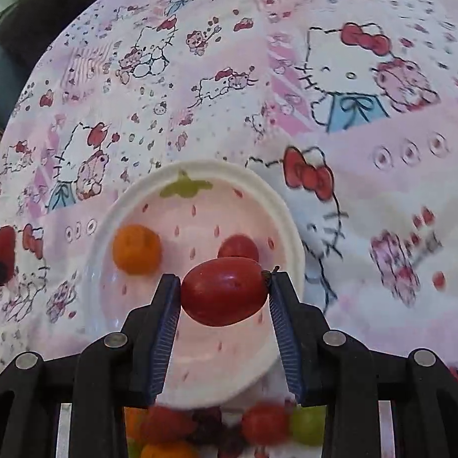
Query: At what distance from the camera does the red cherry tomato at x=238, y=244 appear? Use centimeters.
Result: 21.5 cm
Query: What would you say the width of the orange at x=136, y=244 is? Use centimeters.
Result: 4.3 cm
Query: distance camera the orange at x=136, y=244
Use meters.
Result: 0.242 m
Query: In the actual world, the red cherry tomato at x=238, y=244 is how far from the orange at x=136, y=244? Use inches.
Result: 3.4 in
